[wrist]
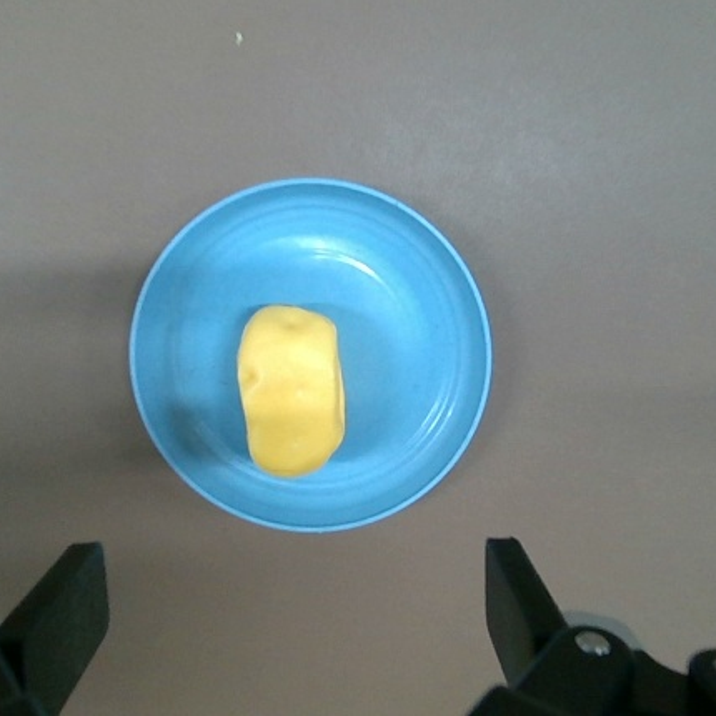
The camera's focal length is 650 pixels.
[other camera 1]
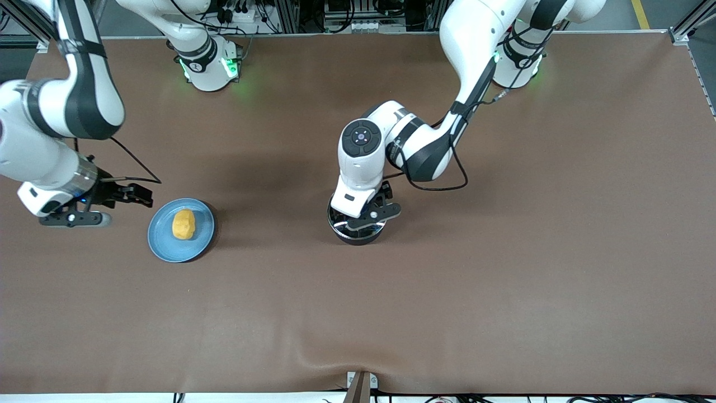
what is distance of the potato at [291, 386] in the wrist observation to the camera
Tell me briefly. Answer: Along the camera's viewing axis, the potato at [291, 386] in the wrist observation is 32.6cm out.
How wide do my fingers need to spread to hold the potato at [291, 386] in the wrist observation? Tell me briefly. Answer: The potato at [291, 386] in the wrist observation has a width of 5.3cm.
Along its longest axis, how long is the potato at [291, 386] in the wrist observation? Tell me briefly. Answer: In real life, the potato at [291, 386] in the wrist observation is about 9.0cm long.
